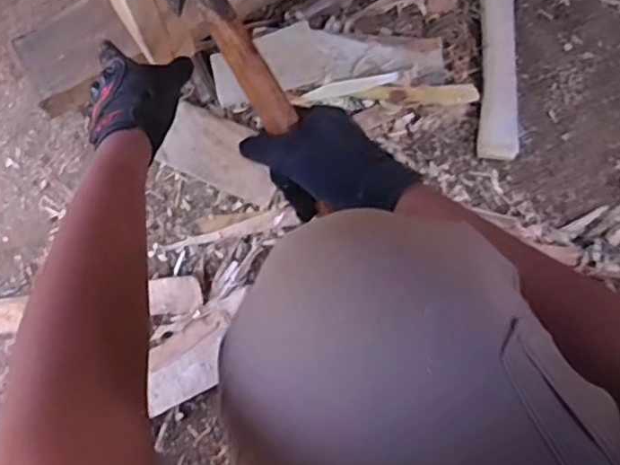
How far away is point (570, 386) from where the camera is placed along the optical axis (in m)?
0.39

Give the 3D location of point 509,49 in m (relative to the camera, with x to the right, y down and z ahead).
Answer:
(0.271, -0.262, 0.866)

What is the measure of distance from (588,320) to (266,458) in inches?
9.89

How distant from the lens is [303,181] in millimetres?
516

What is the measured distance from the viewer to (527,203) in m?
0.85

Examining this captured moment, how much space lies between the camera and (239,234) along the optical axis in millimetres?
812

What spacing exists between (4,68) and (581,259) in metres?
0.85

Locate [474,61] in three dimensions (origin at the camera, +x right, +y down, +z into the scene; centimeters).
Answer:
(22.5, -24.8, 87.0)

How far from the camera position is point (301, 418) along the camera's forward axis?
332 millimetres

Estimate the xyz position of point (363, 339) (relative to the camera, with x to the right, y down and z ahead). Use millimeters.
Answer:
(24, 52, 323)

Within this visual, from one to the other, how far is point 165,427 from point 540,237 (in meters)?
0.54

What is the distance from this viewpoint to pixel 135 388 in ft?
1.30

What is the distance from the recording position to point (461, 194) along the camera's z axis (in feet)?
2.75

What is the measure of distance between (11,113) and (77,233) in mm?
538

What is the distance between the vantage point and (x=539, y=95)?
0.89 metres

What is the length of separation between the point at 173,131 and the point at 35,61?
8.19 inches

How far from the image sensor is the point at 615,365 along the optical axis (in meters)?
0.45
